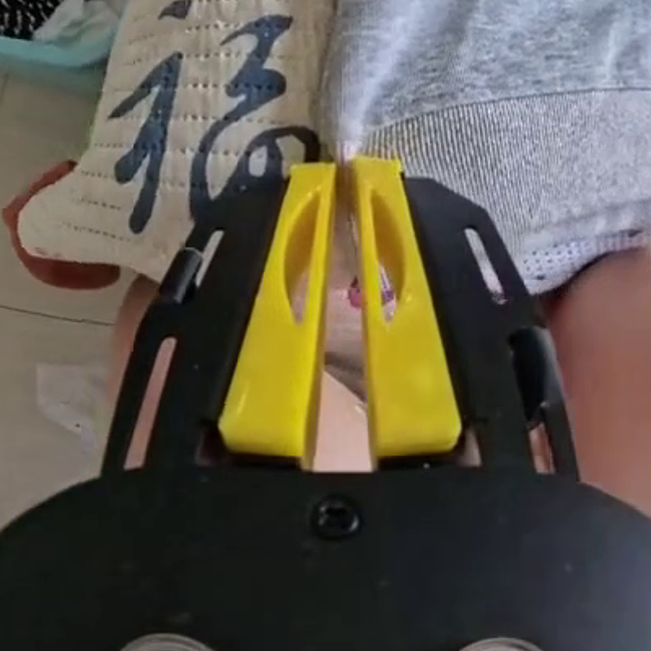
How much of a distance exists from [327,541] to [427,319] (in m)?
0.043

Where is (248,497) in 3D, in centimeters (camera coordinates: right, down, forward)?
(-1.0, 2.3, 6.0)

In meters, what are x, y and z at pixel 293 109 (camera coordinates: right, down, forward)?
(-0.013, -0.084, 0.166)

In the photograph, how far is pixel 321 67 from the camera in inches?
6.43

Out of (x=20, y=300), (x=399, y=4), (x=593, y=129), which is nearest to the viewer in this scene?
(x=399, y=4)

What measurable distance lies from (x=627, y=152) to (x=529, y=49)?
79mm

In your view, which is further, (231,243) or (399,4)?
(399,4)

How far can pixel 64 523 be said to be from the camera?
0.186 ft

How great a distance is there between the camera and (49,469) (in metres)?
0.687

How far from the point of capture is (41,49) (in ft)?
1.042

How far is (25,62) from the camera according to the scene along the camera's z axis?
32.7 cm

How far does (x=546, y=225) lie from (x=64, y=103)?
2.232 feet

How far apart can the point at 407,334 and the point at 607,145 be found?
7.53 inches

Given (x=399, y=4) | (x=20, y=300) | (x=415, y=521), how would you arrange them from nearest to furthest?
(x=415, y=521), (x=399, y=4), (x=20, y=300)

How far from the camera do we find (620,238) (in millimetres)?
226

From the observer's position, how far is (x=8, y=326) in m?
0.627

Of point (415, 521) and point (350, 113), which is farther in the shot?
point (350, 113)

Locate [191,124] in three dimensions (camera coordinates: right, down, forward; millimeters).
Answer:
(-56, -79, 169)

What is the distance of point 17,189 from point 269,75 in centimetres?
61.8

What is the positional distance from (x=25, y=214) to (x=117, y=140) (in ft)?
0.378

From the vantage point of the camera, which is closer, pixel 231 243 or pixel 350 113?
pixel 231 243

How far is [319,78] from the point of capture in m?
0.164

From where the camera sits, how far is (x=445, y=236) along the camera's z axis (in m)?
0.095
